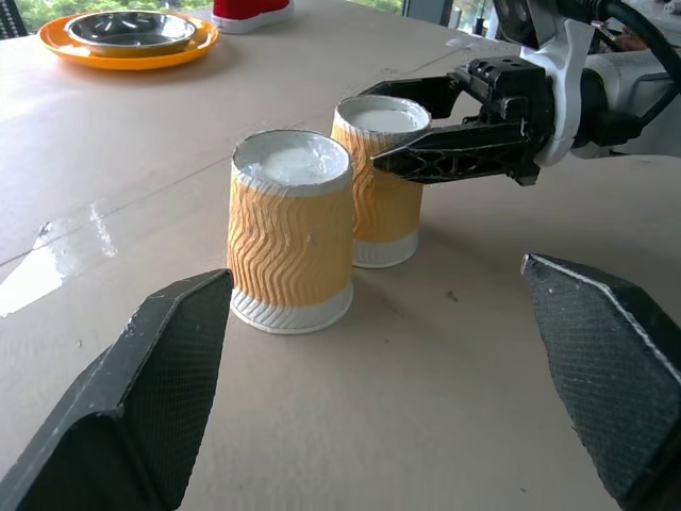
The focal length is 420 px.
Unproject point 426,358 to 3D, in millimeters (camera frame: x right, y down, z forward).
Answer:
(42, 52, 210)

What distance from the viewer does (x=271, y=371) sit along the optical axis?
7.72 inches

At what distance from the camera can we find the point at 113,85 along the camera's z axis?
0.428 metres

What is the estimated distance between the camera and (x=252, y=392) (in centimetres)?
18.7

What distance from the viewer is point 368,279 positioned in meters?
0.249

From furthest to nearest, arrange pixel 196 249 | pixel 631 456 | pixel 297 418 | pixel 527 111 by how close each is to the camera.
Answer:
pixel 196 249, pixel 527 111, pixel 297 418, pixel 631 456

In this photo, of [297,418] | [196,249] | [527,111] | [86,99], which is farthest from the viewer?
[86,99]

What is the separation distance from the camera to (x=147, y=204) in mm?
286

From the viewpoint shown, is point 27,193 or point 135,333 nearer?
point 135,333

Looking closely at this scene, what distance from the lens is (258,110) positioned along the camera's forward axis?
412 mm

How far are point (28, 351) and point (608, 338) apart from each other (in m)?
0.228

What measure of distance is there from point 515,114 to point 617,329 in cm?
17.4

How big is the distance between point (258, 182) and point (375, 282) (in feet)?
0.323

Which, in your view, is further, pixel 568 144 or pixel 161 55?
pixel 161 55

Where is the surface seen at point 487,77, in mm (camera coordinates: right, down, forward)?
(78, -95, 223)

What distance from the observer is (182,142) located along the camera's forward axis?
1.158ft

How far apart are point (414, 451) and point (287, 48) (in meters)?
0.544

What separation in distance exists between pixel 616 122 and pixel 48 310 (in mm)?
314

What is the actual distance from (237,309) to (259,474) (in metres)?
0.084

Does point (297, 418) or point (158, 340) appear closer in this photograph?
point (158, 340)

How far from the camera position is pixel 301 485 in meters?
0.160

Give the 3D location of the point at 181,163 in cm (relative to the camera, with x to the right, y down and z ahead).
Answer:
(-12.7, -7.2, 32.9)

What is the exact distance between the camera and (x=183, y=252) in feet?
0.830
